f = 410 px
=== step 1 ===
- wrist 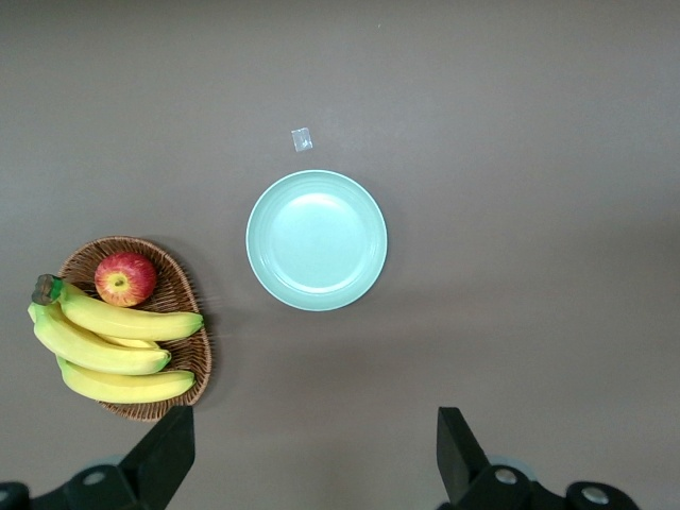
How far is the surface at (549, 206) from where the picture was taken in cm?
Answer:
about 58.3 centimetres
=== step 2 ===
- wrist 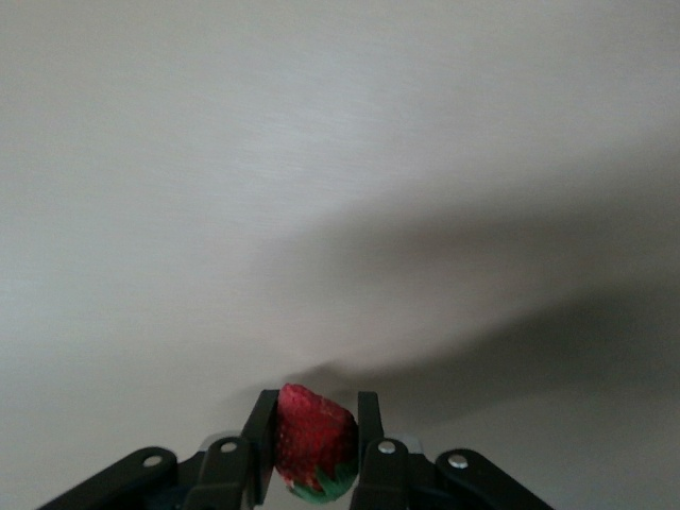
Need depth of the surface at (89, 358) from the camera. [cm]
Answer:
about 18.3 centimetres
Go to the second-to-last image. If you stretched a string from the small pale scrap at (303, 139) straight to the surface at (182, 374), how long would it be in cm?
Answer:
about 38.1 centimetres
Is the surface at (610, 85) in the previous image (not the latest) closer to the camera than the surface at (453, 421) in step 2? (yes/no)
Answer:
no
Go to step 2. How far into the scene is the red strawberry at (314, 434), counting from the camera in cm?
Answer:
about 13.5 centimetres
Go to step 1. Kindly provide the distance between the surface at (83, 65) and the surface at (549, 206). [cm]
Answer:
about 68.8 centimetres
